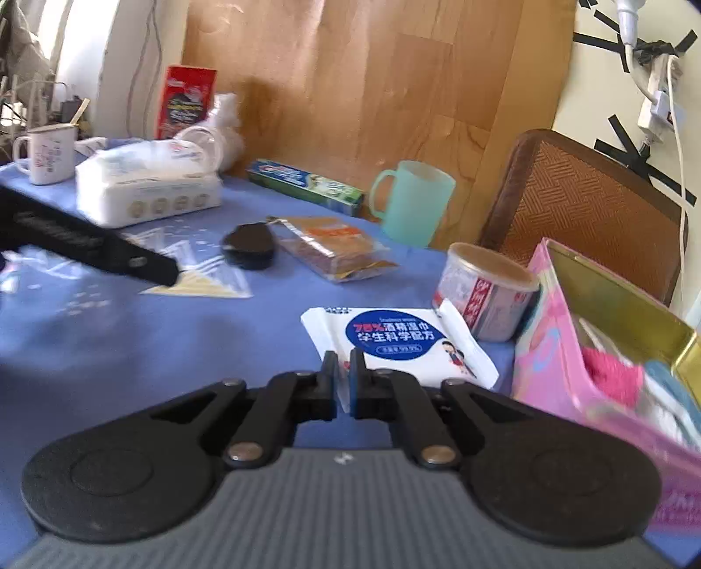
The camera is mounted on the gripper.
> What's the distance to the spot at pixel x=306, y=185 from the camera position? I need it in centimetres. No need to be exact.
48 cm
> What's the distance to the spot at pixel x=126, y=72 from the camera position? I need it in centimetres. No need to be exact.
54 cm
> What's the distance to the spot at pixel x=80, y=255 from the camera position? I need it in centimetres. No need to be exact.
10 cm
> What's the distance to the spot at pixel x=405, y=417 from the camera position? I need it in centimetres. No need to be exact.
7 cm
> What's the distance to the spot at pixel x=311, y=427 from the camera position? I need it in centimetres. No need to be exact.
14 cm
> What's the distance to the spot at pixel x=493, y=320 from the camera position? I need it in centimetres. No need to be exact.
23 cm
